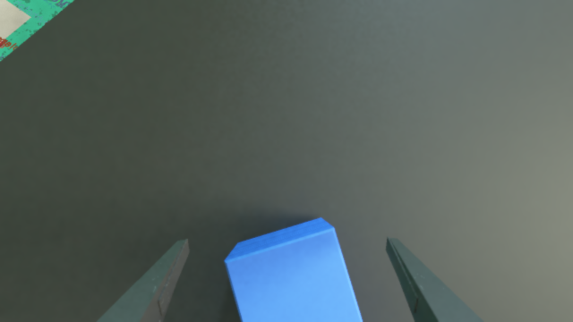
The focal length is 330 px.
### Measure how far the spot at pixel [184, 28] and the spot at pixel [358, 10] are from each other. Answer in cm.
About 13.0 centimetres, straight-line.

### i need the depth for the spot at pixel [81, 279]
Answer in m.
The spot at pixel [81, 279] sits about 0.227 metres away.

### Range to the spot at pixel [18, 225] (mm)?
The camera is 229 millimetres from the spot at pixel [18, 225].

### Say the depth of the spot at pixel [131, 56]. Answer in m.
Close to 0.240 metres.

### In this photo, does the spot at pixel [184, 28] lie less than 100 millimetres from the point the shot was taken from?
No.

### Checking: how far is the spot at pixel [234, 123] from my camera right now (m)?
Maybe 0.237 metres.

